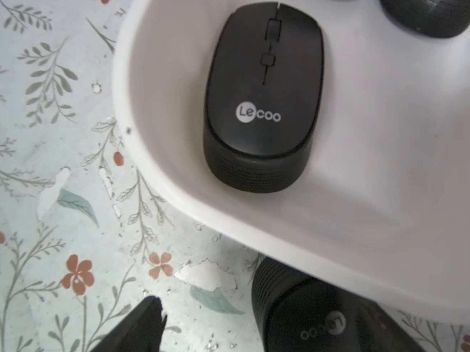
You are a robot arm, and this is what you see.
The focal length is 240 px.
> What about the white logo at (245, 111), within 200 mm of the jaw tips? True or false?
True
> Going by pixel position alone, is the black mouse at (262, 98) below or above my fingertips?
Above
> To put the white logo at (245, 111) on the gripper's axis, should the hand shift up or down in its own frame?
up
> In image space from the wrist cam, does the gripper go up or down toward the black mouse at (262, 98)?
up
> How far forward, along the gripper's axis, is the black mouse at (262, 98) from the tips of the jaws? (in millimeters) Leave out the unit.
54
